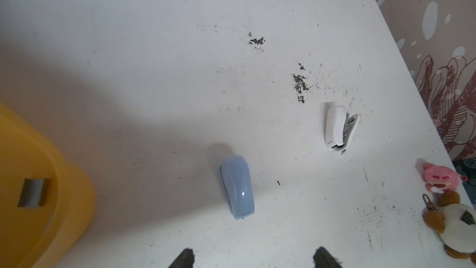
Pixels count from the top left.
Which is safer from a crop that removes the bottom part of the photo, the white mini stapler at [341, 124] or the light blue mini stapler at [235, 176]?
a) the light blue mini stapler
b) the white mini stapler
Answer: b
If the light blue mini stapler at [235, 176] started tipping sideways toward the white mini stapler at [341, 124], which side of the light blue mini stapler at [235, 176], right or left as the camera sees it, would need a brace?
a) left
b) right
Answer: b
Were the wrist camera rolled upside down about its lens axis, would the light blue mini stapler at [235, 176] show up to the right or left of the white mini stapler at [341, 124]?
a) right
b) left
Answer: a
